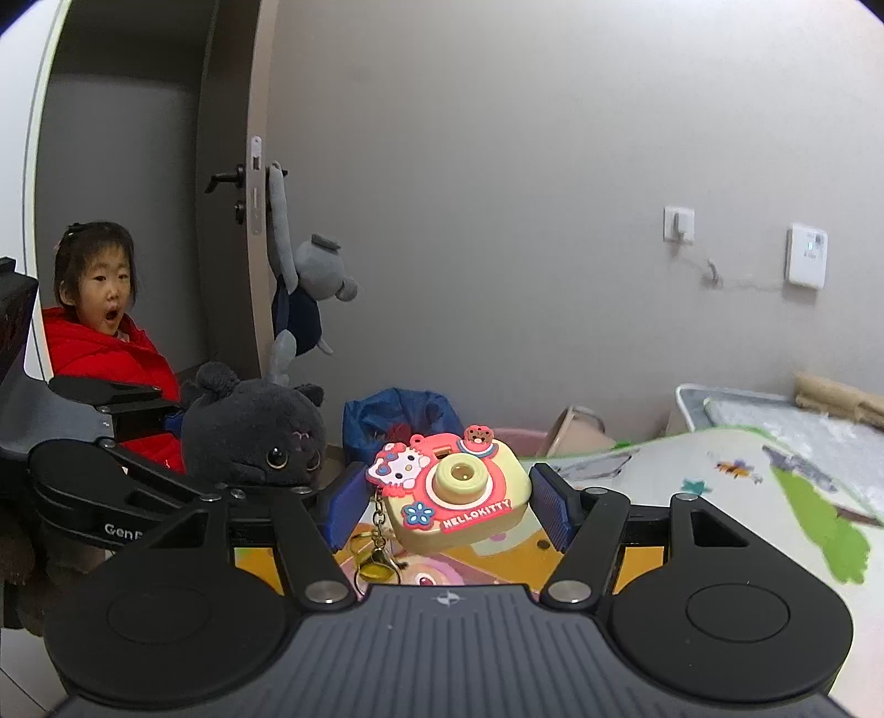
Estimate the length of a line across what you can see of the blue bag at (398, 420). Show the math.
Real span ≈ 33.1 cm
Edge pixels: (342, 438), (449, 404)
Span in pixels = √((449 − 342)² + (438 − 404)²) = 112 px
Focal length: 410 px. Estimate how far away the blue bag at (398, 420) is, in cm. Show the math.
Depth = focal length × real span ÷ span in pixels = 410 × 33.1 ÷ 112 = 121.2 cm
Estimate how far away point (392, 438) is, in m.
1.26
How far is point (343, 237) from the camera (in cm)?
126.4
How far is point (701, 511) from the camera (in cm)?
7.6
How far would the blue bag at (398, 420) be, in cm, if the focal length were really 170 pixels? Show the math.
Depth = focal length × real span ÷ span in pixels = 170 × 33.1 ÷ 112 = 50.2 cm
